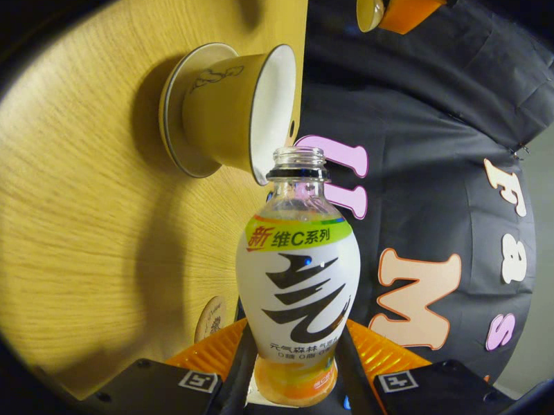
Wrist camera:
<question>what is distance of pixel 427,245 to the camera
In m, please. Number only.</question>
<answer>0.598</answer>
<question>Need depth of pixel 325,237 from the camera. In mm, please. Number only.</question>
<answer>86</answer>
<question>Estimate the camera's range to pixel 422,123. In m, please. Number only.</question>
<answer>0.769</answer>
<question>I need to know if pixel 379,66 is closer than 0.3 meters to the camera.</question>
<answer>nope</answer>
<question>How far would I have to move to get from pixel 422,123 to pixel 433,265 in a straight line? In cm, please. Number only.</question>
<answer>70.2</answer>
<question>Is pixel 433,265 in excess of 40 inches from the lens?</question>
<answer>nope</answer>
